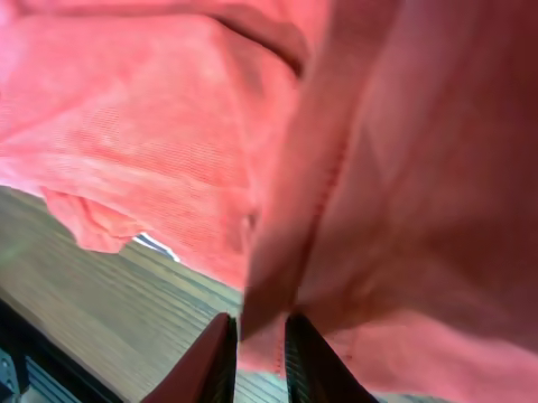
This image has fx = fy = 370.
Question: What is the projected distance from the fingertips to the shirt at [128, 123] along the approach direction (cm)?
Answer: 4

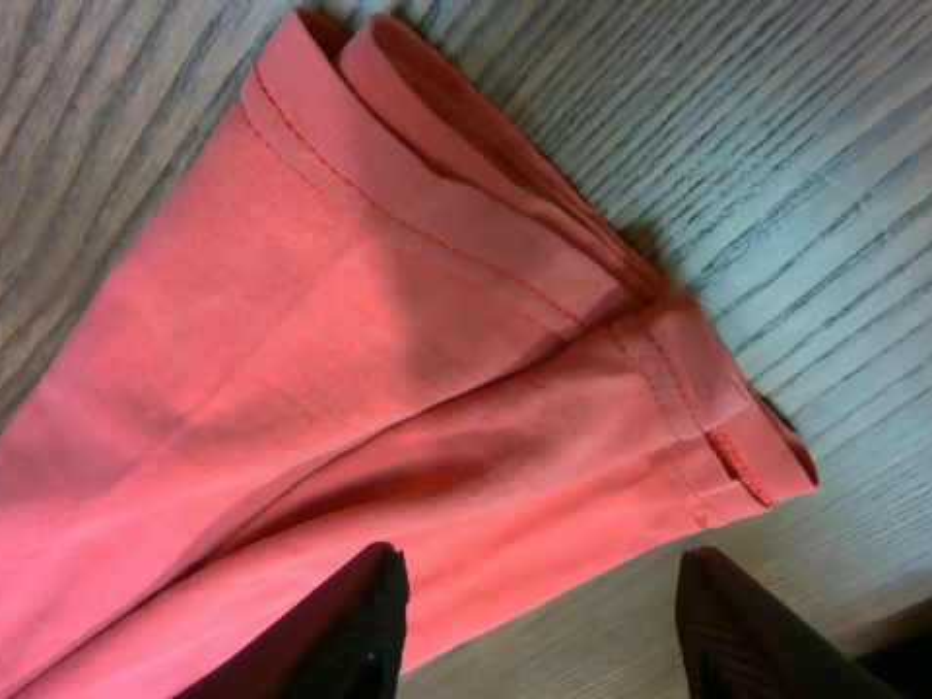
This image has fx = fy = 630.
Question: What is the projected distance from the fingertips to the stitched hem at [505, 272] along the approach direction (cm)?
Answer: 6

